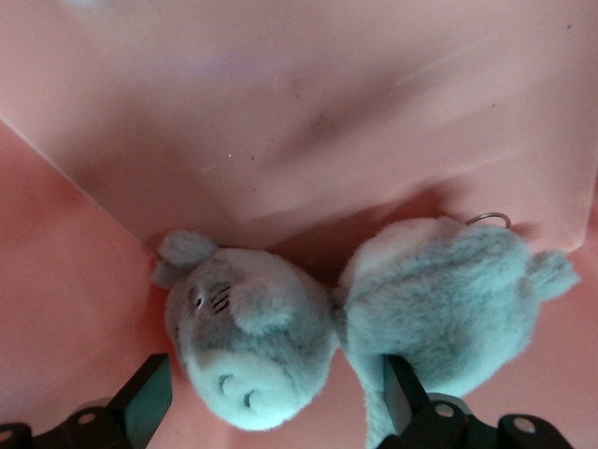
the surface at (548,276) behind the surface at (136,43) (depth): 34 millimeters.
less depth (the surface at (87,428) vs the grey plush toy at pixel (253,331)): The surface at (87,428).
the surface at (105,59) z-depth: 123 millimeters.
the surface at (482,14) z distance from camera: 113 millimeters.
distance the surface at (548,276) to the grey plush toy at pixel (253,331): 127 millimeters.
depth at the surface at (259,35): 118 millimeters.
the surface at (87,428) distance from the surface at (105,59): 116 millimeters.
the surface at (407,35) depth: 117 millimeters.
